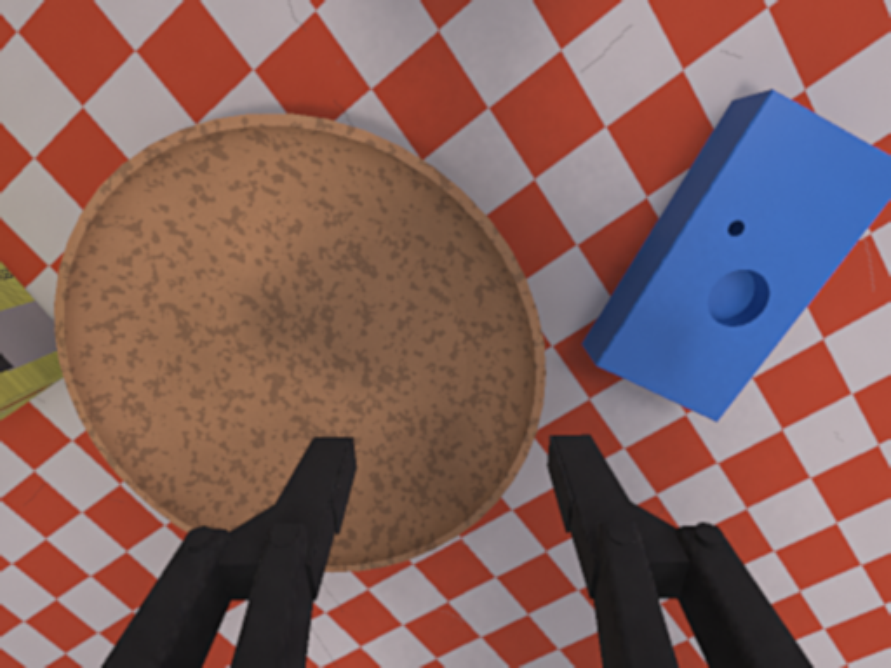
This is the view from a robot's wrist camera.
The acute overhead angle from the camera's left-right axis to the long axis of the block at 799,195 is 65°.
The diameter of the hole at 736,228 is 0.5 centimetres.
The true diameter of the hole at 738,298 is 1.8 centimetres.
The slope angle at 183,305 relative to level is 0°.
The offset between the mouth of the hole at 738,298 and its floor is 0.8 centimetres.
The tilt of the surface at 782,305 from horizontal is 0°.
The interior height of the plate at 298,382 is 1.6 centimetres.
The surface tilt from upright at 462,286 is 69°.
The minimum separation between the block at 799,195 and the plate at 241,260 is 1.6 centimetres.
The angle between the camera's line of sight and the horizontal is 71°.
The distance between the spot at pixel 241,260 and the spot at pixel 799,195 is 17.6 centimetres.
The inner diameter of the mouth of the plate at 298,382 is 16.3 centimetres.
